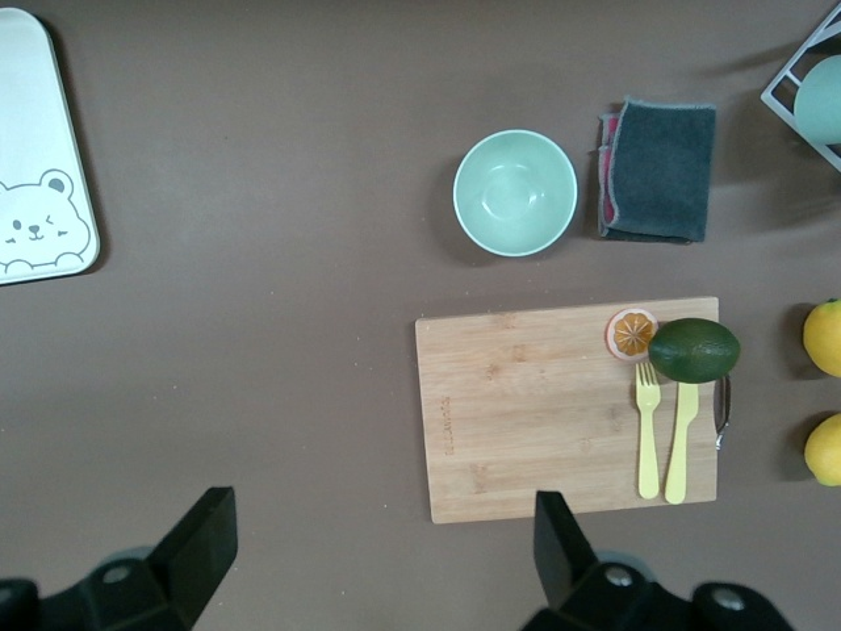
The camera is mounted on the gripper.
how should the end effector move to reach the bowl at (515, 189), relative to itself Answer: right by 10.9 centimeters, then up by 14.8 centimeters, then forward by 37.9 centimeters
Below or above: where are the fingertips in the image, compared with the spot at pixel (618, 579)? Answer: above
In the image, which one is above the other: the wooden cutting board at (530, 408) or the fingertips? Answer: the wooden cutting board at (530, 408)
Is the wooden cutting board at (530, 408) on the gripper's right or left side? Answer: right
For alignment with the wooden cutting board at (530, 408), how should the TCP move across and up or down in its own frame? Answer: right by 13.2 centimeters, then down by 8.6 centimeters
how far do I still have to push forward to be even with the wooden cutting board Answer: around 38.9 centimeters
